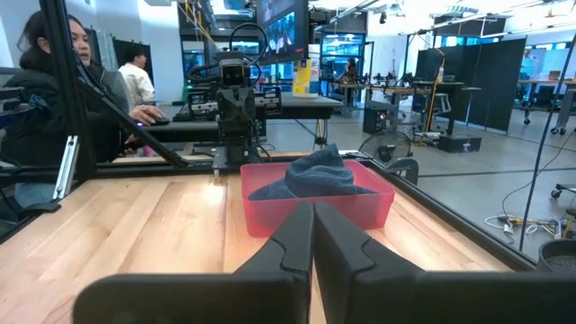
Input: I'm trying to figure out if the spot at (156,59) or the hat near (314,174) is closer to the camera. Which? Format: JSON
Output: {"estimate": "hat near (314,174)"}
Input: So how far away from us is the spot at (452,131) in this picture? Use meters. Format: JSON
Output: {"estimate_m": 4.32}
Input: In this picture, how far from the camera is the spot at (434,25)? Use meters. Format: JSON
Output: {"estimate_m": 4.90}
Input: Depth of the spot at (465,119) from the viewer? Use meters. Format: JSON
Output: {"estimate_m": 4.83}
Input: Straight-line distance, the spot at (465,119) to the hat near (314,174)? Use meters. Format: JSON
Output: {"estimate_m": 5.28}
Input: What's the depth of the spot at (569,259) in this frame? Use meters. Format: JSON
Output: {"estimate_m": 0.27}
Input: Compare the spot at (266,189) with the spot at (113,22): which one is closer to the camera? Format: JSON
Output: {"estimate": "spot at (266,189)"}
Input: Please give distance of the spot at (569,259) from the spot at (266,189). Use meters. Format: JSON
Output: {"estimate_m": 0.39}
